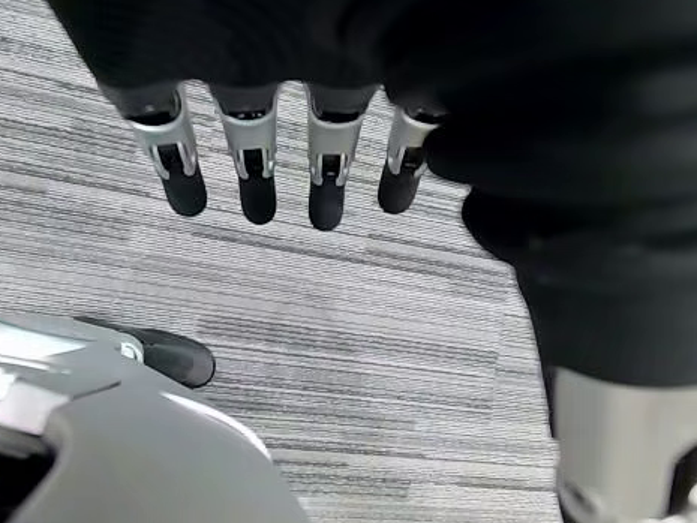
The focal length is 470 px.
How big is the depth gap between the spot at pixel 42,197 and the spot at pixel 92,409 in millimetres? No need to be exact.
approx. 386 mm

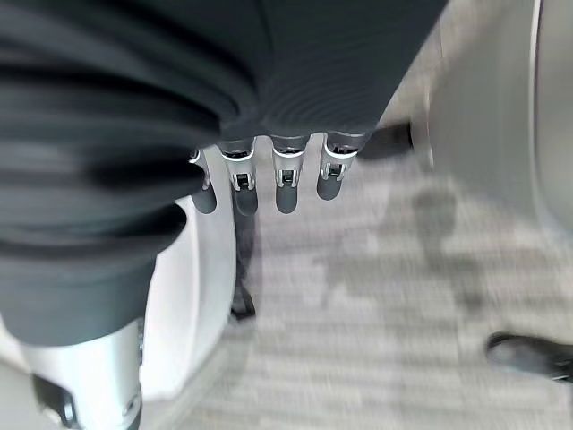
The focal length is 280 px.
How big is the depth gap between the spot at pixel 396,184 and the spot at pixel 351,85 in millimetres? No need to be exact.
approx. 525 mm

